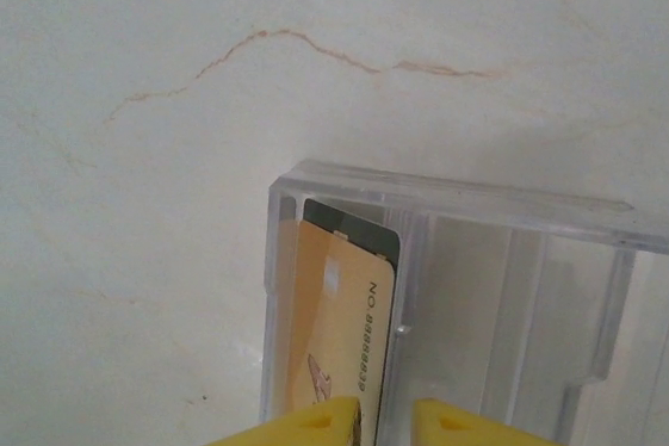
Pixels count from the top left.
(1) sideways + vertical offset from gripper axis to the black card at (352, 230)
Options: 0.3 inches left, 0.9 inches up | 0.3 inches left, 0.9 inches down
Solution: 0.3 inches left, 0.9 inches up
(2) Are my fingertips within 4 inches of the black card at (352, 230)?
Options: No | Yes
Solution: Yes
